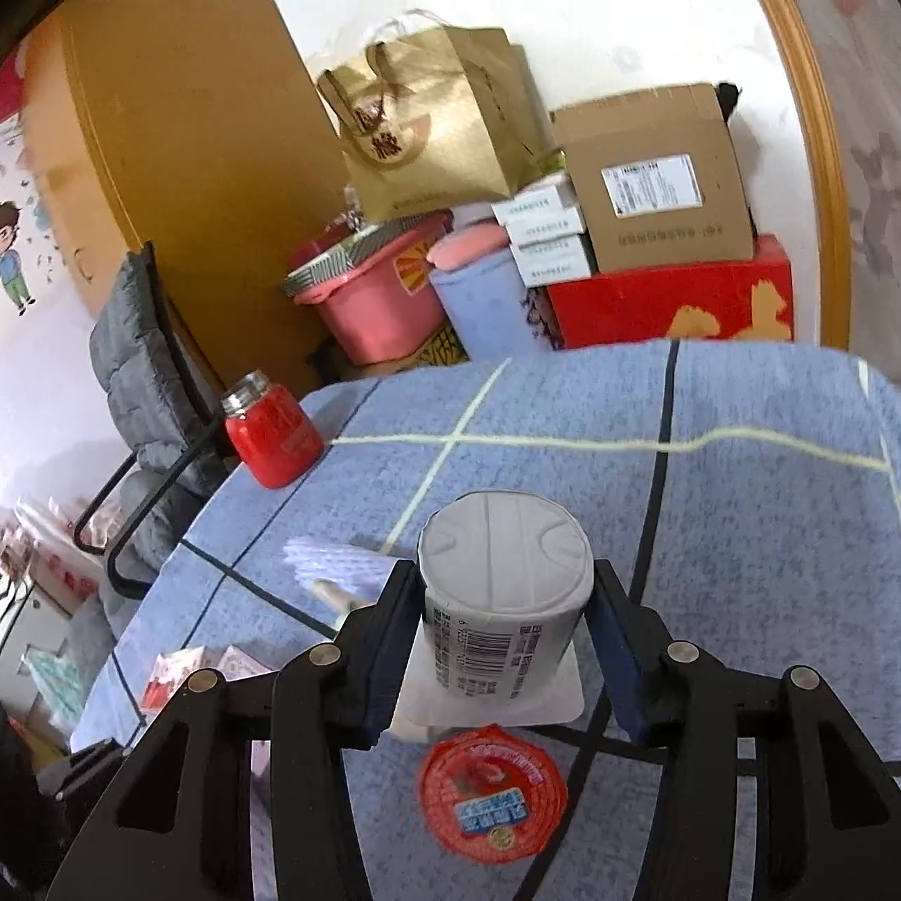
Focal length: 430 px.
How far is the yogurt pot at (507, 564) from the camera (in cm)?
10.5
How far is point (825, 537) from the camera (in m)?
0.15
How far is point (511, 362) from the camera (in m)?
0.39
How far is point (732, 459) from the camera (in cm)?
20.9
